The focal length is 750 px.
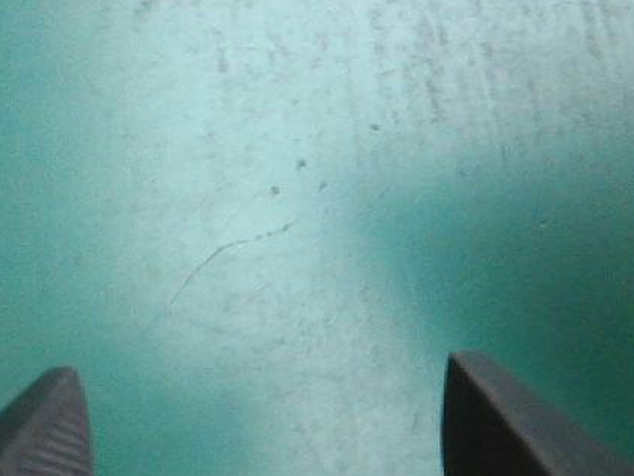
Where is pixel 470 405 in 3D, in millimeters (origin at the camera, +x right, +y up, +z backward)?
(21, -23, -107)

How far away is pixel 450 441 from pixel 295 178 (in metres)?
0.16

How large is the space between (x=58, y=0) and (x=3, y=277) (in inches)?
3.95

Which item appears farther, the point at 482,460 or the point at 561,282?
the point at 561,282

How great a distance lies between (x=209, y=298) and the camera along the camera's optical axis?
0.25 meters

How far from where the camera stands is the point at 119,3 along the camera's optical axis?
265 millimetres

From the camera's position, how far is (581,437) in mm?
94

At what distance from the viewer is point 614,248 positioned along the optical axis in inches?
11.44

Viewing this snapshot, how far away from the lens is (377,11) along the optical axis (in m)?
0.29

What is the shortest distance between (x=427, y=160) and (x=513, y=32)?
6.4 cm

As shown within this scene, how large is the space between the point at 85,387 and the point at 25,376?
0.76 inches

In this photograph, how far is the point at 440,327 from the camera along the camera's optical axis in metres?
0.27

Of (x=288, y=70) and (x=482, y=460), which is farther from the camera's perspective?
(x=288, y=70)

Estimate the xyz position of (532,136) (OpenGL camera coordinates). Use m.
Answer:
(0.081, 0.039, -0.291)

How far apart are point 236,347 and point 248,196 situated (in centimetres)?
5.2

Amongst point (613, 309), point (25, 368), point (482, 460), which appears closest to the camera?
point (482, 460)

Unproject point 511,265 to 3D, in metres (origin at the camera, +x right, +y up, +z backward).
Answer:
(0.070, -0.010, -0.280)

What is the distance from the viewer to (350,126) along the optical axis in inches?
10.86

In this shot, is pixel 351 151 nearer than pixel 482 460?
No

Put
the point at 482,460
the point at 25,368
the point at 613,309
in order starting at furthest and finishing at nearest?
the point at 613,309
the point at 25,368
the point at 482,460

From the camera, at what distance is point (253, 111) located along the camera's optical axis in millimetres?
269

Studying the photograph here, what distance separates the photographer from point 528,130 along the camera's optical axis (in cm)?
29.1

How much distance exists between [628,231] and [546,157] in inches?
1.61
